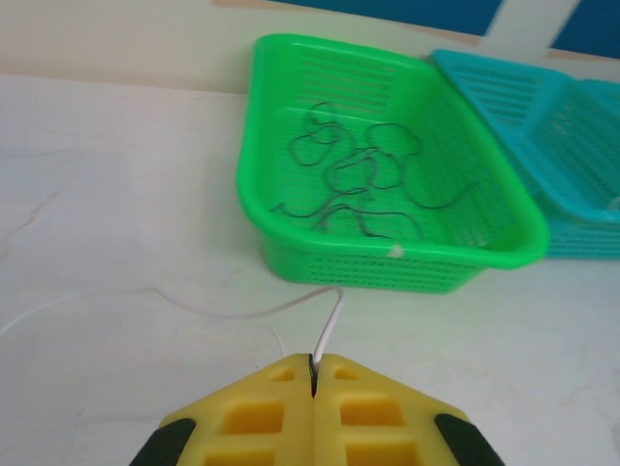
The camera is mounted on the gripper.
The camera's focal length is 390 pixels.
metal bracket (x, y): no metal bracket visible
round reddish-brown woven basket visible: no
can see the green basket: yes
